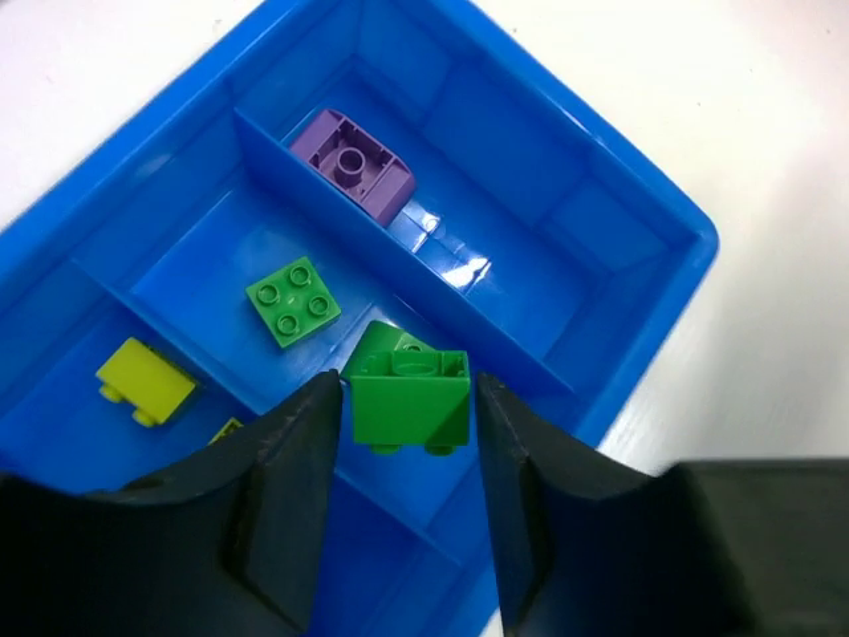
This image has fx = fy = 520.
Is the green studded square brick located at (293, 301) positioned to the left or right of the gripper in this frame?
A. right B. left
B.

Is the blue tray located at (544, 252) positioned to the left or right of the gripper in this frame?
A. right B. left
A.

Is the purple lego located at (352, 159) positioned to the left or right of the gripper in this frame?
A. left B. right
A.

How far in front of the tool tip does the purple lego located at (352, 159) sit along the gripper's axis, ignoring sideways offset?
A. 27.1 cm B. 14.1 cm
B.

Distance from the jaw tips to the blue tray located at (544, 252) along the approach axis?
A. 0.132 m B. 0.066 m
A.

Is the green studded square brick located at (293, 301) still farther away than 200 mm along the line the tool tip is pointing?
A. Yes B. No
B.

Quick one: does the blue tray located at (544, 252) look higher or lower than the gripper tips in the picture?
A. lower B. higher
B.

